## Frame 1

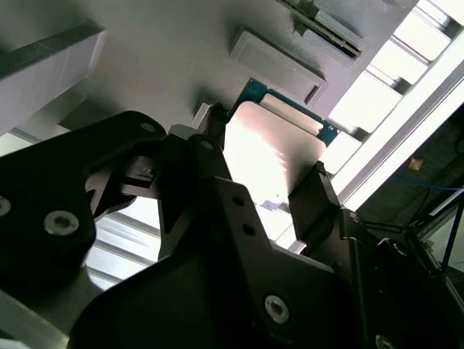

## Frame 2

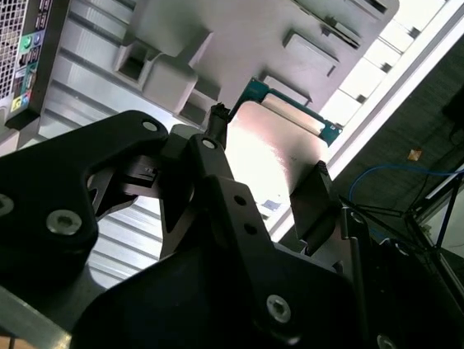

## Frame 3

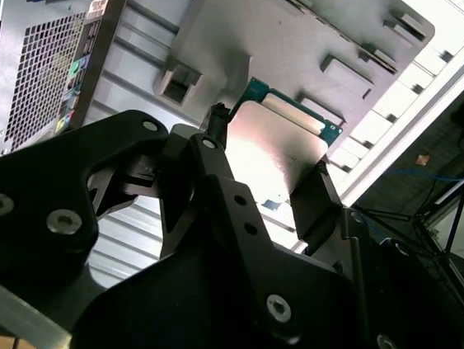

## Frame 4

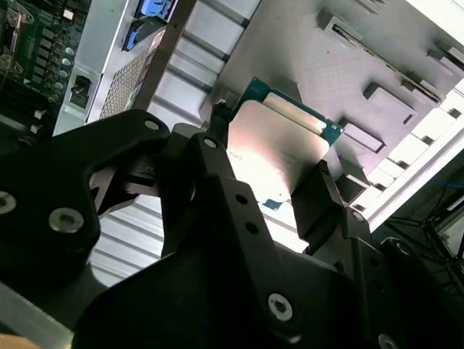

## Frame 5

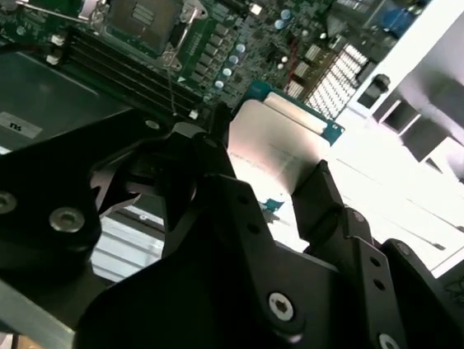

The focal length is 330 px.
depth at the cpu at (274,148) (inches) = 5.9
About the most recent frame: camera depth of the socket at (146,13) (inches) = 11.7
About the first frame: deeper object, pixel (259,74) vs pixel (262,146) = pixel (259,74)
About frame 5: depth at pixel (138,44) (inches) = 12.3
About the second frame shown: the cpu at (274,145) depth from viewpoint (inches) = 6.0
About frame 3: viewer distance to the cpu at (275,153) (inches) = 6.0
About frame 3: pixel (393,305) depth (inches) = 3.2
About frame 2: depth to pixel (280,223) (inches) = 17.9
